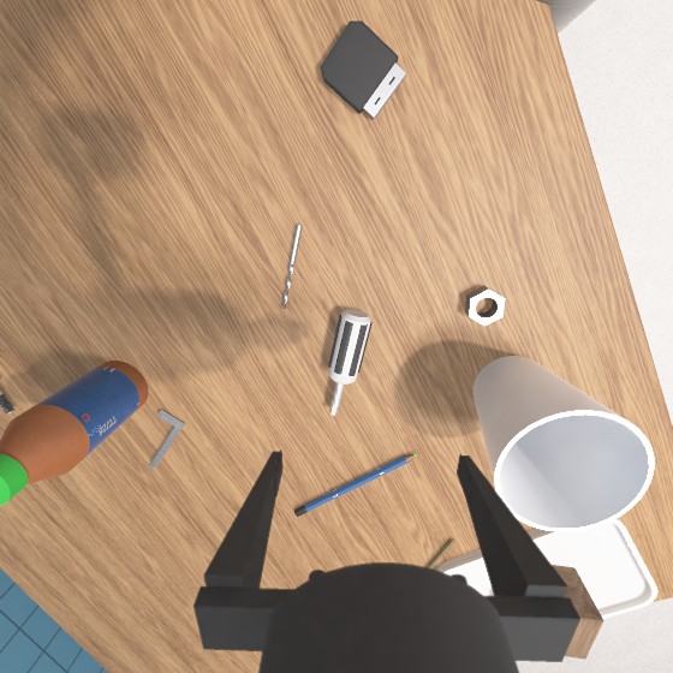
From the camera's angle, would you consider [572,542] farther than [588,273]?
Yes

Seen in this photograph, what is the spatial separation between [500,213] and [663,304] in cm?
91.2

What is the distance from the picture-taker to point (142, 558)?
0.443m

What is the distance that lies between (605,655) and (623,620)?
0.185 metres

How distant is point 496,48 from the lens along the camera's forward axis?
24.6cm

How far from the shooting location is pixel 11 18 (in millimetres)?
265

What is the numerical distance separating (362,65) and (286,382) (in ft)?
0.816

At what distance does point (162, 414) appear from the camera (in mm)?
362

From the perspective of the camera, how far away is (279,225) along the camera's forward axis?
0.297 meters

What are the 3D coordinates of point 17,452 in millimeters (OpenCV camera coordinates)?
(-210, 76, 248)

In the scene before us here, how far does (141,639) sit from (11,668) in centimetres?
13.6

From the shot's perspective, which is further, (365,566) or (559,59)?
(559,59)

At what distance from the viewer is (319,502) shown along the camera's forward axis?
15.00 inches

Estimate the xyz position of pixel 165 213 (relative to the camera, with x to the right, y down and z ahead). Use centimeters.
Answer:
(-13.7, -9.9, 30.2)

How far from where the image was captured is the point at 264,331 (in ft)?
1.082

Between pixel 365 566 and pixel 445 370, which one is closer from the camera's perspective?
pixel 365 566

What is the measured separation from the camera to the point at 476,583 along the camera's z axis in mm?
406
